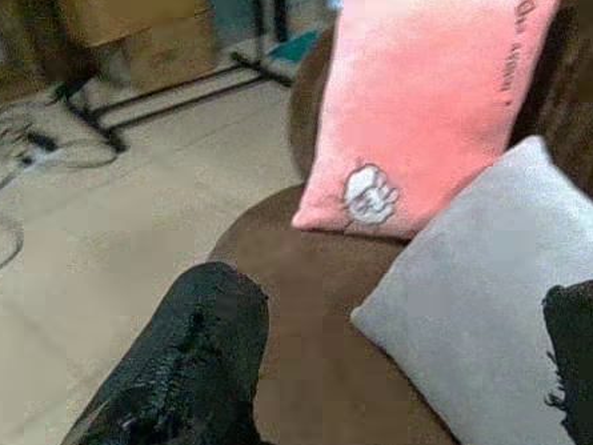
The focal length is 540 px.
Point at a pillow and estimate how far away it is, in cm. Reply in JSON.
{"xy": [440, 31], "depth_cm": 62.1}
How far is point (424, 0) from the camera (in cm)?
61.7
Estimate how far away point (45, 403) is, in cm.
98.2
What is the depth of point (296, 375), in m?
0.579
